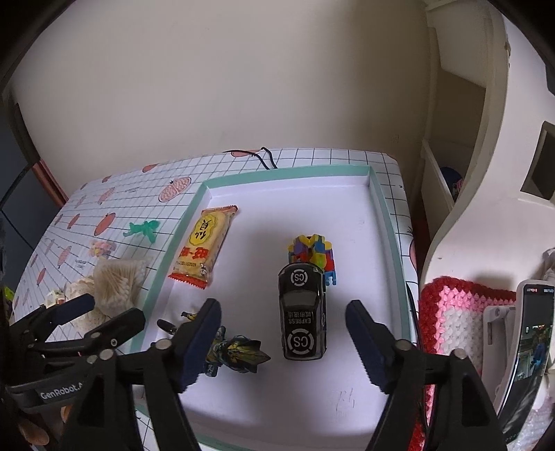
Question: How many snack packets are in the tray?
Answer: One

Question: Compute the depth of the yellow snack packet at x=205, y=246 in camera coordinates.
Answer: 20.9 cm

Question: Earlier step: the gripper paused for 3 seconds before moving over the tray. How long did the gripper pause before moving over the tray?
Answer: It paused for 3 seconds.

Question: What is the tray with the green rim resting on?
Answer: A white patterned cloth

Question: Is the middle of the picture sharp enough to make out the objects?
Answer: Yes, the objects in the middle are reasonably sharp and easy to make out.

Question: What distance is there between the spot at x=302, y=312 and the yellow snack packet at x=205, y=246?
Answer: 12.7 cm

